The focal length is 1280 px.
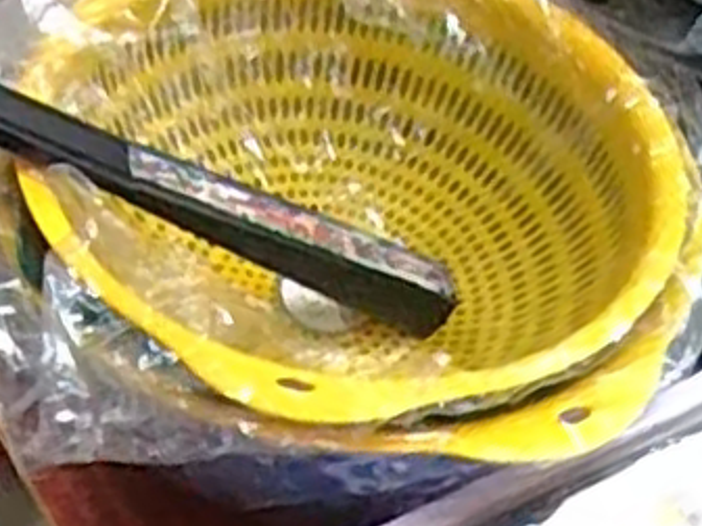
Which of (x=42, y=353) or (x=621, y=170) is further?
(x=621, y=170)

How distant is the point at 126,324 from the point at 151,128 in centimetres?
16.1

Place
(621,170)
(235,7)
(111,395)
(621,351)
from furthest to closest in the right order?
1. (235,7)
2. (621,170)
3. (621,351)
4. (111,395)

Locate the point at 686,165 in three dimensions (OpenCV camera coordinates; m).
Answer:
(0.131, -0.038, 0.513)

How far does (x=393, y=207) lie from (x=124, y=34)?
160mm

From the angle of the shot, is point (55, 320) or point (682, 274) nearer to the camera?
point (55, 320)

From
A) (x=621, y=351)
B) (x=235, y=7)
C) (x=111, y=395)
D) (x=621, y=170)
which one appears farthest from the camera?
(x=235, y=7)

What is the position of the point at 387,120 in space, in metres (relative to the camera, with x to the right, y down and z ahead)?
(0.017, -0.068, 0.613)

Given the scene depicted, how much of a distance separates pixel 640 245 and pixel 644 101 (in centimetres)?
7.1

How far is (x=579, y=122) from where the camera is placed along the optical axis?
549 mm

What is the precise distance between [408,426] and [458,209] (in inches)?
7.92

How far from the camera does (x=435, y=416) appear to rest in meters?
0.42

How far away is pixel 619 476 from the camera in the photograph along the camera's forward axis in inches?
18.25

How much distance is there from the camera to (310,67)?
0.60 meters

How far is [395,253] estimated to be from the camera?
0.55 meters

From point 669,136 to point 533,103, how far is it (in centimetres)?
7.8

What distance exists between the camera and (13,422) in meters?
0.41

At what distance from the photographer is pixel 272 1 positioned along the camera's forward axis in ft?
1.89

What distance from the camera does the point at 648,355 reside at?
448 millimetres

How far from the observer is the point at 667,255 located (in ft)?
1.55

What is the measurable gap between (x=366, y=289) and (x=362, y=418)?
0.13 metres

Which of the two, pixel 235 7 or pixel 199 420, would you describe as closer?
pixel 199 420

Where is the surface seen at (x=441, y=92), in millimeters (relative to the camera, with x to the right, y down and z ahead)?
(42, -79, 600)
